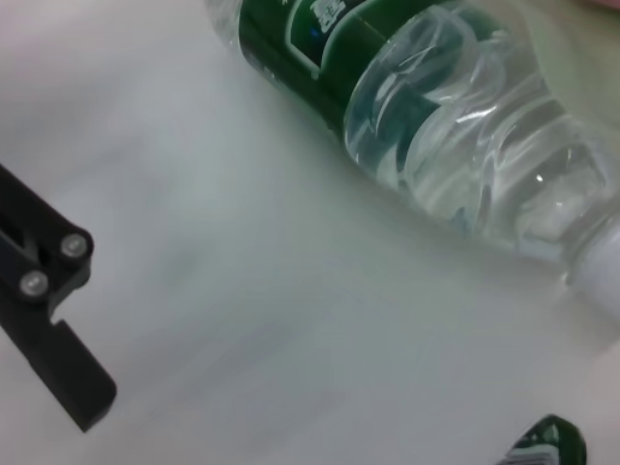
Question: Compare the depth of the spot at column 526, row 18 and the spot at column 82, row 30. Which is farther?
Answer: the spot at column 82, row 30

Question: Check whether the distance from the camera to the spot at column 57, row 154 is below 64 cm.
Answer: yes

Question: From this vantage point, how far off is the spot at column 321, row 142?
Answer: 26.5 cm

Question: From the camera, how far is the spot at column 375, row 130?
Answer: 21.1 cm

